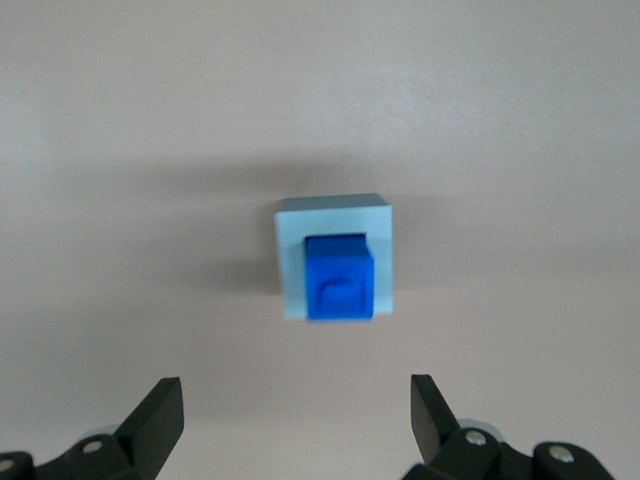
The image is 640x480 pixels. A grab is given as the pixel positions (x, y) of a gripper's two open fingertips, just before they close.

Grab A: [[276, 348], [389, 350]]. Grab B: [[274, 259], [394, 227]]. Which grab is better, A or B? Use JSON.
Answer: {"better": "B", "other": "misses"}

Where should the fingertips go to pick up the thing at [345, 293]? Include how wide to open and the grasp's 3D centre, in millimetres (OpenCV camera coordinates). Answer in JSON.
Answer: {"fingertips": [[278, 275], [396, 280]], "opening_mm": 87, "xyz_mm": [10, 28, 285]}

